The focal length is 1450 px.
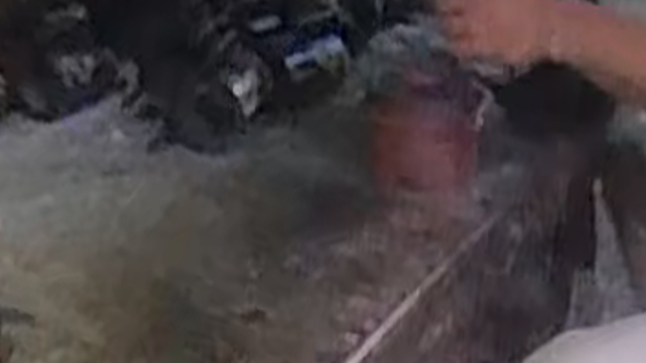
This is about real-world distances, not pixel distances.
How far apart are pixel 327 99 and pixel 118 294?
384 mm

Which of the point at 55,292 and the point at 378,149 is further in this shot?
the point at 378,149

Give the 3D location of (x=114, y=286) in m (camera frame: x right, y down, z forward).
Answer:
(-0.150, 0.076, 1.053)

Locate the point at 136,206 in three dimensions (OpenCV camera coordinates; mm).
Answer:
(-150, 20, 1179)

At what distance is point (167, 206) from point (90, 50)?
221 mm

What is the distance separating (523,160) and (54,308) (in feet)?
2.298

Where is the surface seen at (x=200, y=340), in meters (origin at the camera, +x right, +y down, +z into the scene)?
(-0.082, 0.107, 0.979)

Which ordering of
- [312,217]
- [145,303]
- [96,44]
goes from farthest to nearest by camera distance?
[96,44], [312,217], [145,303]

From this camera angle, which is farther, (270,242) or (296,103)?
(296,103)

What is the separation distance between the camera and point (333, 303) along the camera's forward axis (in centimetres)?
105.2

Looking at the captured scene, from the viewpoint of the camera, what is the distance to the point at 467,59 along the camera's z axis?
1.313 meters

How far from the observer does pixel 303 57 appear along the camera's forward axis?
4.708ft

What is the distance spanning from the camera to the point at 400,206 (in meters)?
1.268

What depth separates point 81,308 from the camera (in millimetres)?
1018

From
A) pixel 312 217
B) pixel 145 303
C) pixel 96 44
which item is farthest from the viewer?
pixel 96 44

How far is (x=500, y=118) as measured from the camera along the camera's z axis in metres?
1.462

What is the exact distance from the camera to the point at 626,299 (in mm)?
2092

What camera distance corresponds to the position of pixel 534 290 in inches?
79.93

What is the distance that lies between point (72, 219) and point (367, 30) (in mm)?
647

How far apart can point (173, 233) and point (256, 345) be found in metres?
0.168

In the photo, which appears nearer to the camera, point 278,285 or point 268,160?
point 278,285

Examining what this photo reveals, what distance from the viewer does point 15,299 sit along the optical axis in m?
1.039

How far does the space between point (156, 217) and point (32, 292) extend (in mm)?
141
